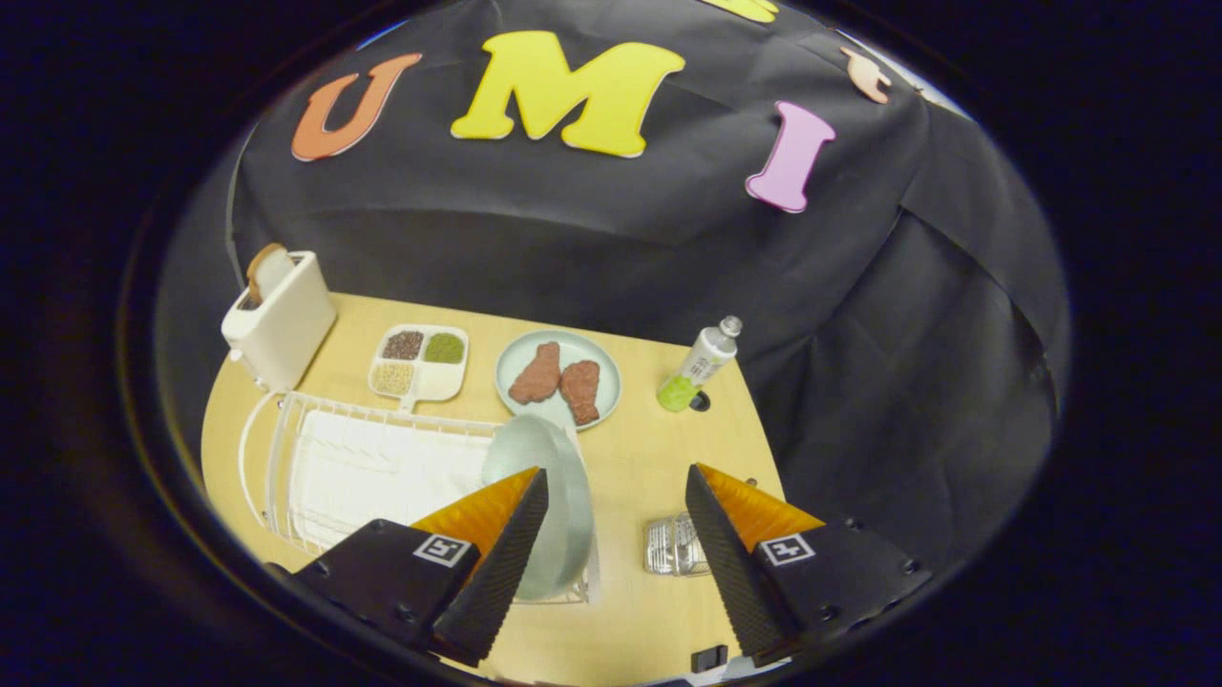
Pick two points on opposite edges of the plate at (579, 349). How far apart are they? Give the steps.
Physical size ≈ 21.4 cm
Edges: (497, 361), (620, 394)
Size in the image = √((620 - 497)² + (394 - 361)²) = 127 px
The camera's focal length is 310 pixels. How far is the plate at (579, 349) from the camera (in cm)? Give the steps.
Depth = focal length × physical size / size in the image = 310 × 21.4 / 127 = 52.2 cm
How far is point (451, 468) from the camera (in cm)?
32.8
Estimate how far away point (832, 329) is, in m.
0.774
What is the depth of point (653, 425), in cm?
50.2
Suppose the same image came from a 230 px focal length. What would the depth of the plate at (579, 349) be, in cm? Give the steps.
Depth = focal length × physical size / size in the image = 230 × 21.4 / 127 = 38.8 cm
